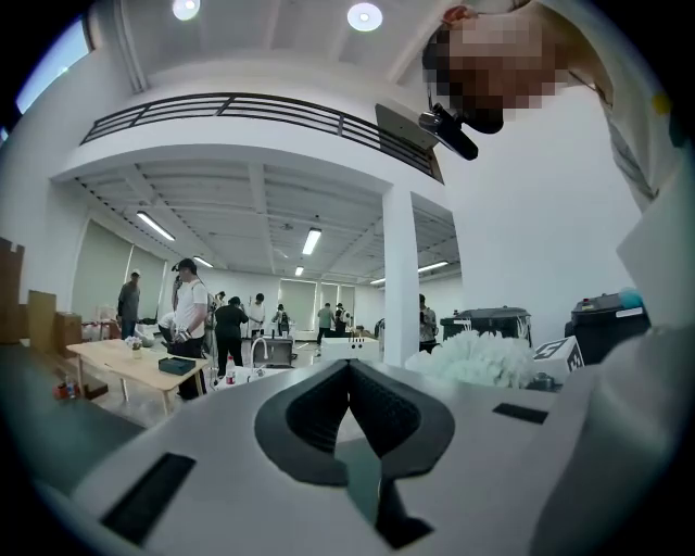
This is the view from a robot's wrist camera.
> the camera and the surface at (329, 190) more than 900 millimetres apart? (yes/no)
yes
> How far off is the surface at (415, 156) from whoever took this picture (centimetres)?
I'd estimate 217.5 centimetres.
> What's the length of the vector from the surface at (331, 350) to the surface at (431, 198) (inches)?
The distance is about 149.3 inches.
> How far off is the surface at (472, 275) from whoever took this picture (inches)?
Approximately 63.6 inches.
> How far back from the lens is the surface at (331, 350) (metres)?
I'd say 3.934 metres.
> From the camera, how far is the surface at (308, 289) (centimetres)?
Estimated at 537.0 centimetres.
